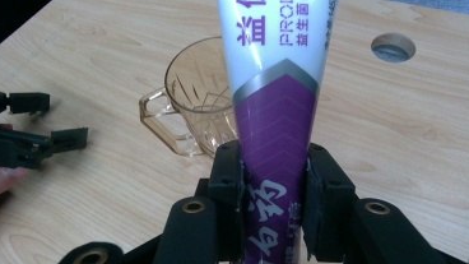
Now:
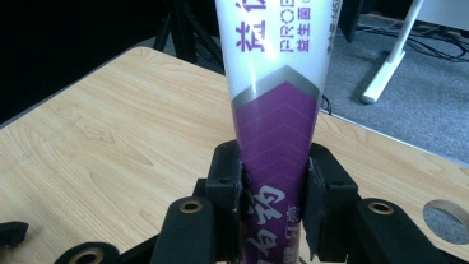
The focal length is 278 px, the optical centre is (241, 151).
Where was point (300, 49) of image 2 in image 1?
moved
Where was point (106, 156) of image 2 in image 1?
[101, 44]
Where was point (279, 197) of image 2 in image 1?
moved
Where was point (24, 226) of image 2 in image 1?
[47, 96]
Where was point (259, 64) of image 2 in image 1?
moved
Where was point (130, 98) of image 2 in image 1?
out of view
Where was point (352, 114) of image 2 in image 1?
hidden
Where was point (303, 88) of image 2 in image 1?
moved
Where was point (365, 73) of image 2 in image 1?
out of view
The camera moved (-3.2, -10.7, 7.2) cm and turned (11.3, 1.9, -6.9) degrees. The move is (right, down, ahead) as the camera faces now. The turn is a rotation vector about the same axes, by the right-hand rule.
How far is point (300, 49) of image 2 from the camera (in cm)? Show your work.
Match in image 1: it moved, so can't triangulate
Depth ≈ 7.4 cm
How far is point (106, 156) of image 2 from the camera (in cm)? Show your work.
Match in image 1: (101, 44)
Lens distortion: small
Corrected for the turn = (101, 44) rotated by (-11.3, -1.9, 6.9) degrees = (108, 86)
Shift in y = 86 - 156 = -70 px
Pixels from centre = 86 - 151 = -65 px
Depth = (focal length · move down - pixels from centre · move ahead) / shift = (278 · (-10.7) - (-65) · 7.2) / (-70) = (-2974.6 - (-468)) / (-70) = -2506.6 / (-70) = 35.8 cm
